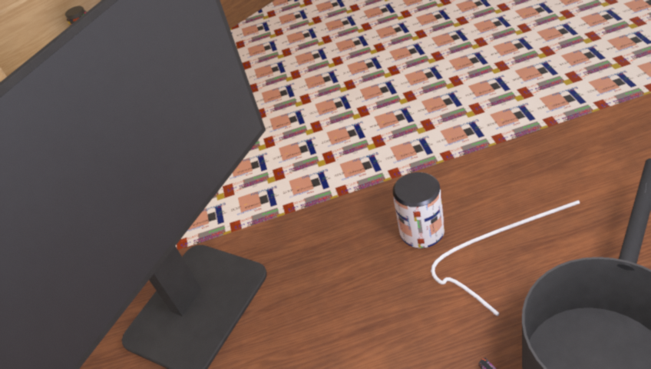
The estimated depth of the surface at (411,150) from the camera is 2304 millimetres.
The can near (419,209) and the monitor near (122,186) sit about 431 millimetres from each other.
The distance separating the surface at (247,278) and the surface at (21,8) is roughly 1623 millimetres.
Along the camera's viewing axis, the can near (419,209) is 932 millimetres out.
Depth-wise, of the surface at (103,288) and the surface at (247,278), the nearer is the surface at (103,288).
